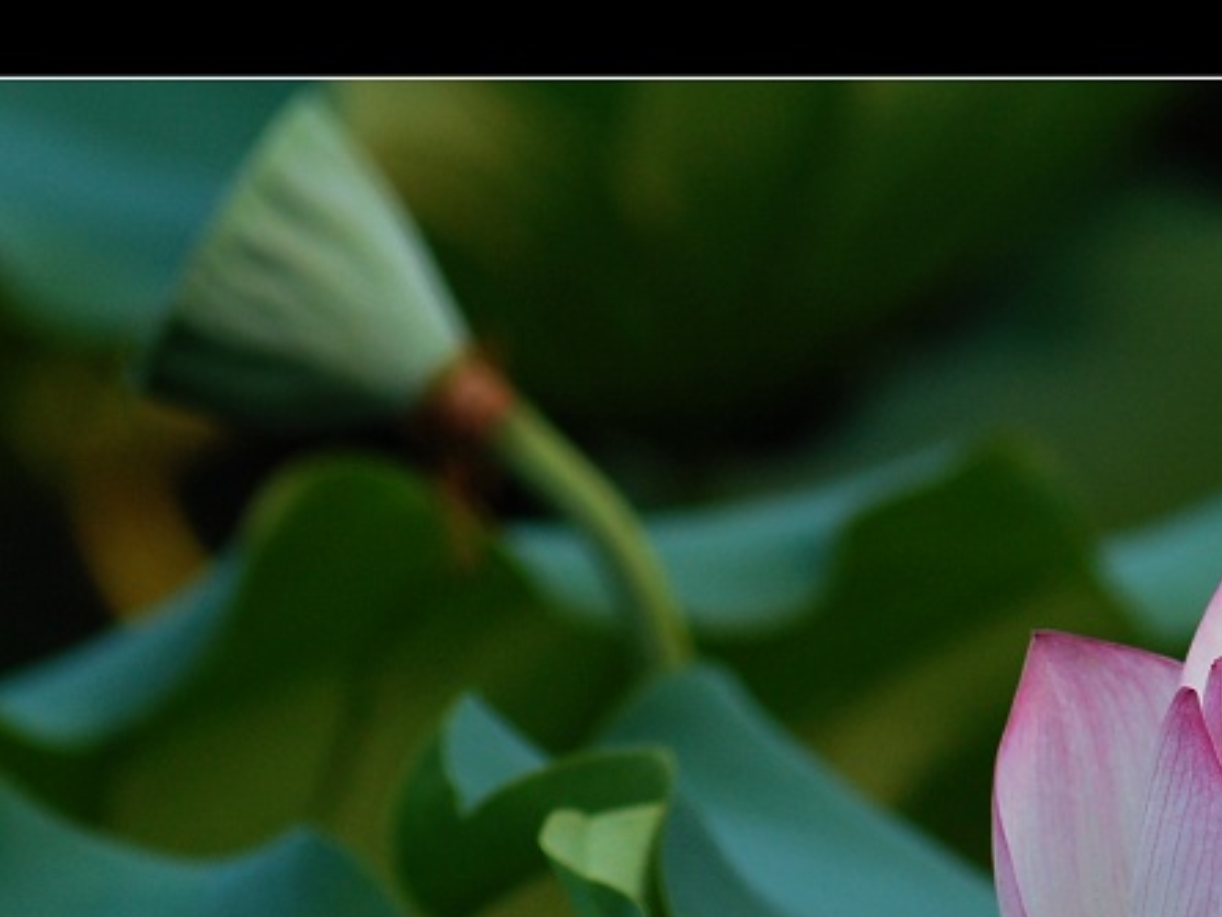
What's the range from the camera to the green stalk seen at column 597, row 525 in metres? 1.097
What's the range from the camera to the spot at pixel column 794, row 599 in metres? 1.270
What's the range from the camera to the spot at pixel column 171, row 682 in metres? 1.257
